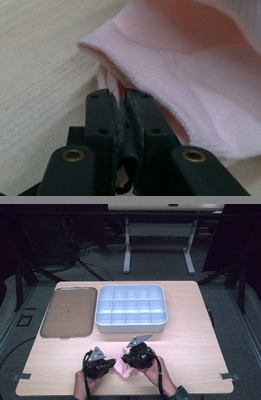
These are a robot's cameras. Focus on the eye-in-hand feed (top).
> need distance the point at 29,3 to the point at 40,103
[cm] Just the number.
6.3
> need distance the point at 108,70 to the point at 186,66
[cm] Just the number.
3.0
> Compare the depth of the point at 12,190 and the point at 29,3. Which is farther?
point at 29,3
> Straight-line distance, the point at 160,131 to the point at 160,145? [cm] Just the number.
0.4
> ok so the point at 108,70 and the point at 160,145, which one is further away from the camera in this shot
point at 108,70
